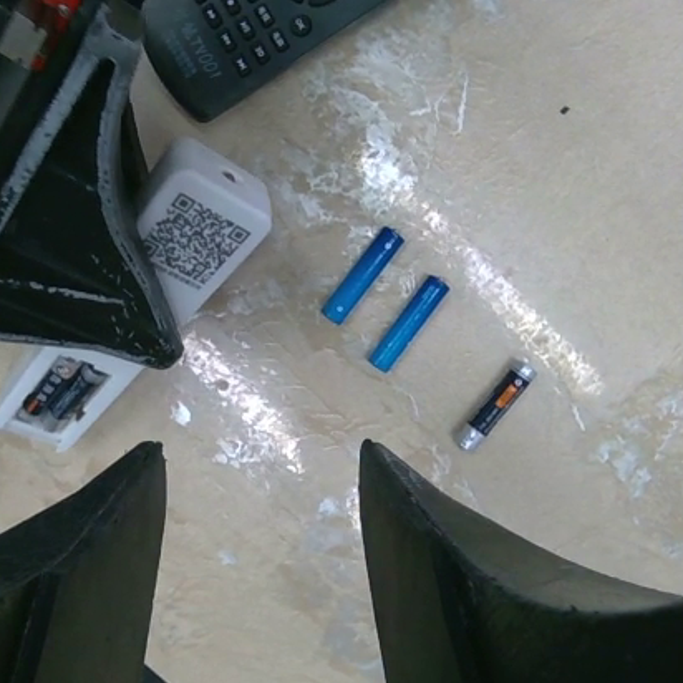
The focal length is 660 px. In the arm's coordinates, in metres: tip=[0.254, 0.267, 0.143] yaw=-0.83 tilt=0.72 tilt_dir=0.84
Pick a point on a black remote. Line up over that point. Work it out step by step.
Black remote: at (226, 29)
Where the gripper would land: (291, 371)
Gap right in the image ≈ -0.023 m
Gap up in the image ≈ 0.126 m
Image right, in the arm's axes = (cos(yaw), sin(yaw)) = (cos(-0.83), sin(-0.83)) = (0.675, -0.738)
Image up, in the arm's axes = (-sin(yaw), cos(yaw)) = (0.738, 0.675)
Move = gap right * image right + gap up * image up = -0.023 * (0.675, -0.738) + 0.126 * (0.738, 0.675) = (0.077, 0.102) m
Target = tip + move = (0.254, 0.267) + (0.077, 0.102) = (0.331, 0.369) m
Distance to move = sqrt(0.077^2 + 0.102^2) = 0.128 m
Lined up already (within 0.02 m)? 0.128 >= 0.02, so no
